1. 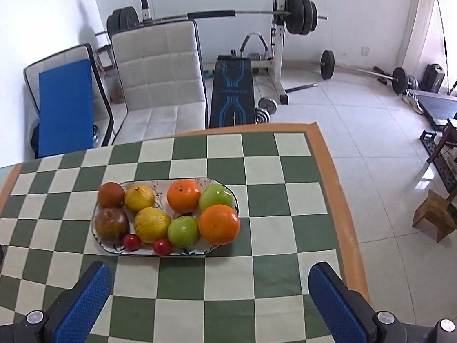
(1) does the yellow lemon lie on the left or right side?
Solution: left
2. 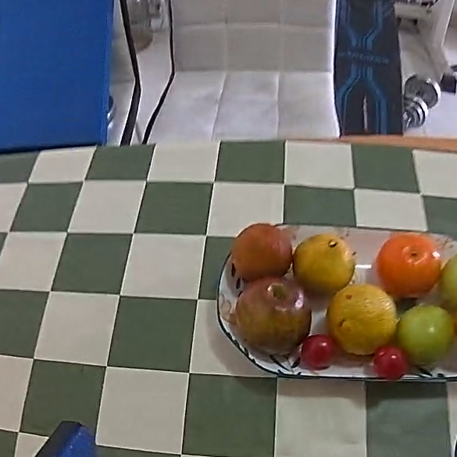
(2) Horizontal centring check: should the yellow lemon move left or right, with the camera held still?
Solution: left
